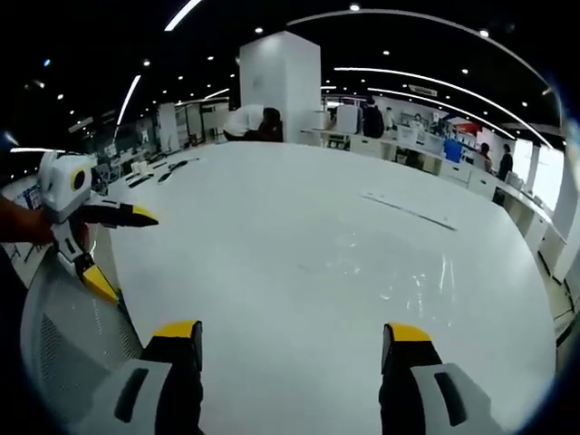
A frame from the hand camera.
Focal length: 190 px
Could you figure out which of the surface at (x=186, y=206) and the surface at (x=170, y=333) is farther away?
a: the surface at (x=170, y=333)
b: the surface at (x=186, y=206)
b
Could you figure out which of the surface at (x=271, y=392) and the surface at (x=268, y=288) is farther away?
a: the surface at (x=271, y=392)
b: the surface at (x=268, y=288)
b
Could you figure out which of the surface at (x=302, y=236) and the surface at (x=326, y=84) is farther away?
a: the surface at (x=326, y=84)
b: the surface at (x=302, y=236)
a
Depth of the surface at (x=207, y=116) from the viewer?
a: 1.470 metres
b: 4.983 metres
c: 2.707 metres
b
How much is the distance from the surface at (x=170, y=333) to the surface at (x=207, y=116)?
a: 6.796 metres
b: 3.129 metres
c: 1.440 metres
d: 0.663 metres
a
